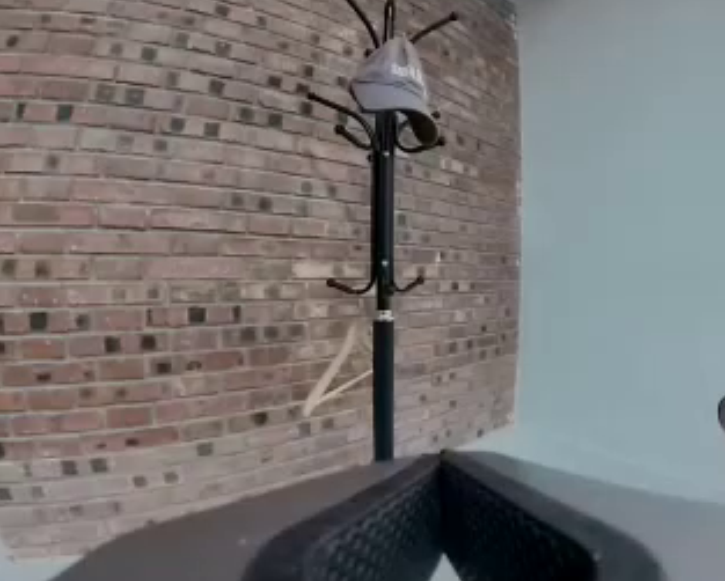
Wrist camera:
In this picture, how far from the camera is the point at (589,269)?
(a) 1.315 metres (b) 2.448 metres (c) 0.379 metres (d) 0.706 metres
(a)
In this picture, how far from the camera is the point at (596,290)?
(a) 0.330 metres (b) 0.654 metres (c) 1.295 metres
(c)
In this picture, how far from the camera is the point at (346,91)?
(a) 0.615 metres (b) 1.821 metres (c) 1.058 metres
(c)
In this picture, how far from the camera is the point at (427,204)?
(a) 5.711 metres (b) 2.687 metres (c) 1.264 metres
(c)
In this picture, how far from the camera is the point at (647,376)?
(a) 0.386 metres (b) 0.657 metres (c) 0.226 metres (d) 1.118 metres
(d)
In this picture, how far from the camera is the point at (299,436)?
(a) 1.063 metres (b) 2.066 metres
(a)
